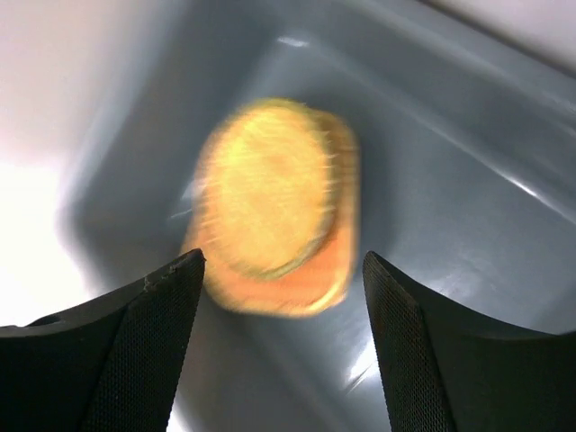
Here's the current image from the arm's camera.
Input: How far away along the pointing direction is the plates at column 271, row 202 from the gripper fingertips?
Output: Roughly 15.7 cm ahead of the tips.
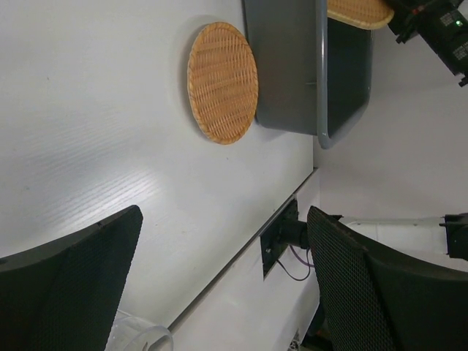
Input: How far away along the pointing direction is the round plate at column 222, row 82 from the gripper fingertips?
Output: Roughly 31.7 cm ahead of the tips.
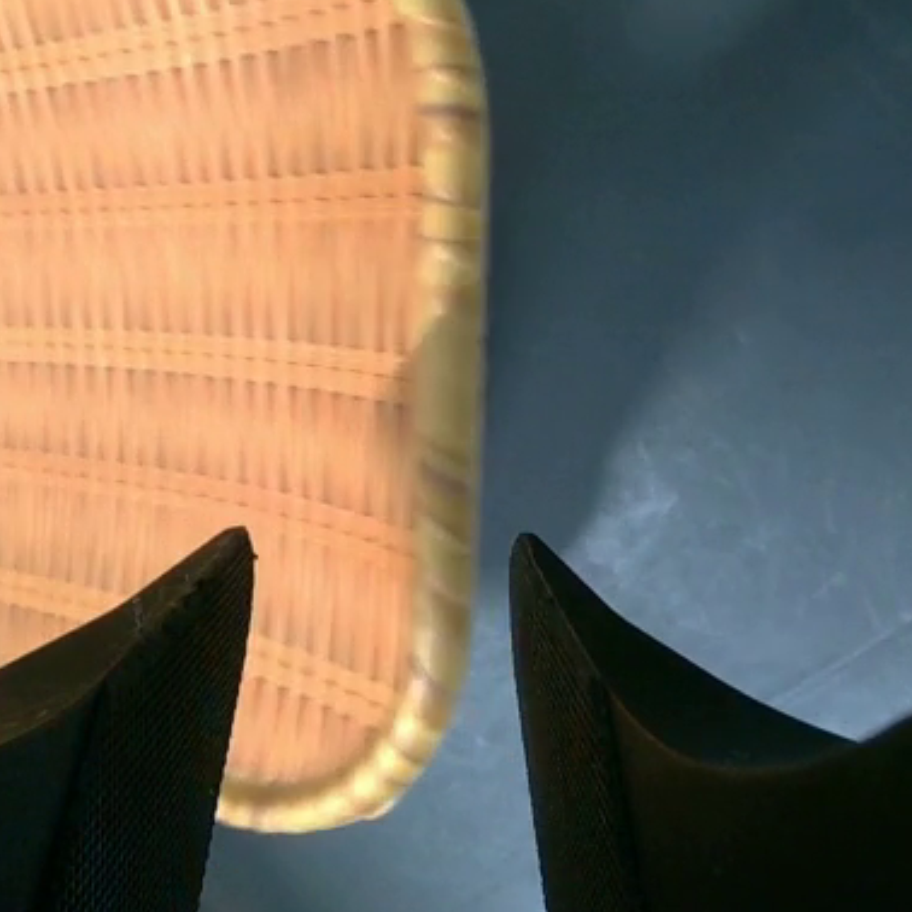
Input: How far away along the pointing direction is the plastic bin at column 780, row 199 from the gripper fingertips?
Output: Roughly 8.9 cm ahead of the tips.
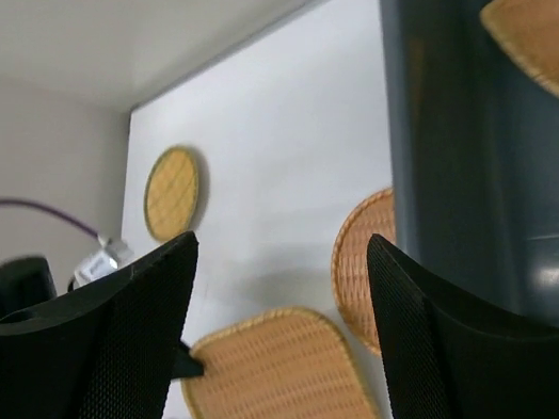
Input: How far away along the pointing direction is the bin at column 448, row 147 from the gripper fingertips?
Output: Roughly 16.0 cm ahead of the tips.
